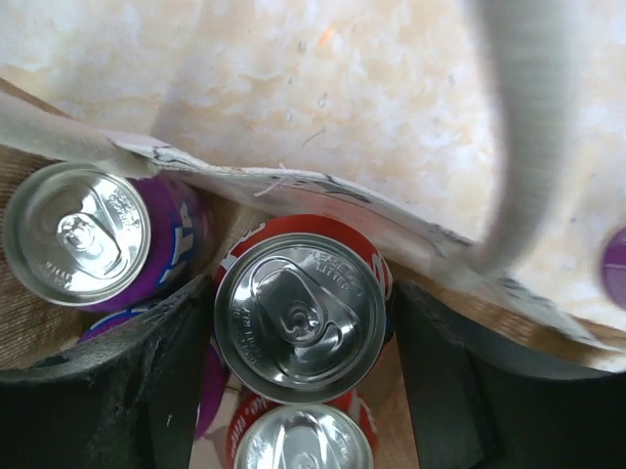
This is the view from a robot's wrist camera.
The surface at x=376, y=50 is further than the surface at x=207, y=311 by how much? Give it in centimetres. A rough figure will do. Answer: Close to 14 cm.
Taking depth into account, what's the distance between the surface at x=315, y=133 and the purple can at x=81, y=233? Give it in centimetres. A rough figure will do. Answer: About 16 cm apart.
Which one is closer to the lens, the purple can at x=81, y=233 or the red can at x=300, y=316, in this image? Answer: The closer one is the red can.
